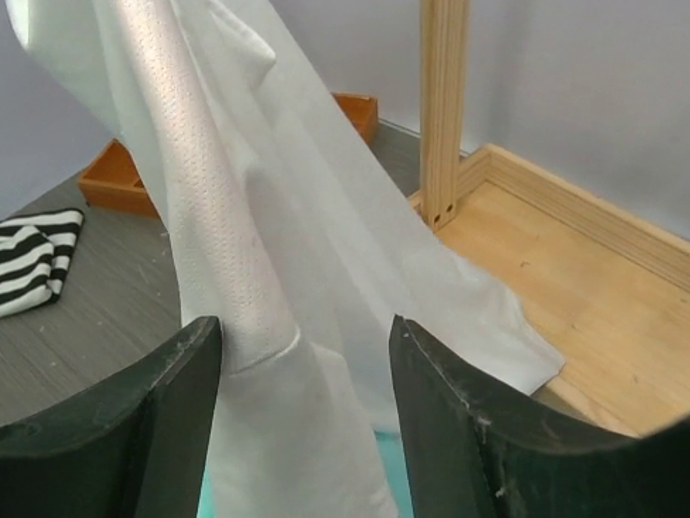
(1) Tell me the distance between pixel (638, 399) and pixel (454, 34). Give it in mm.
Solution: 368
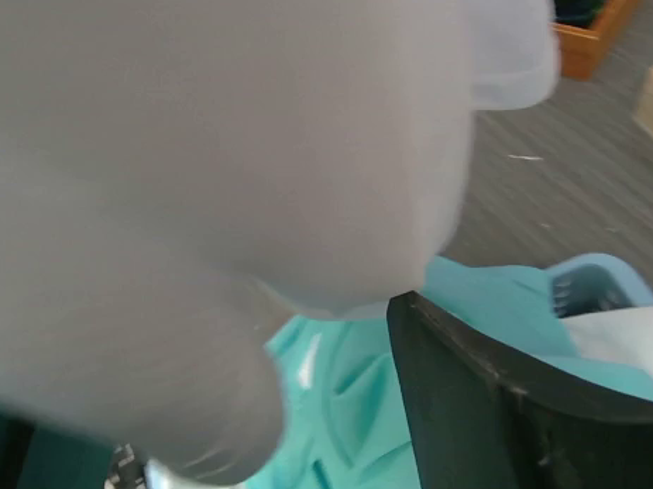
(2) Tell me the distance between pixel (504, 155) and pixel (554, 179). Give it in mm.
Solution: 42
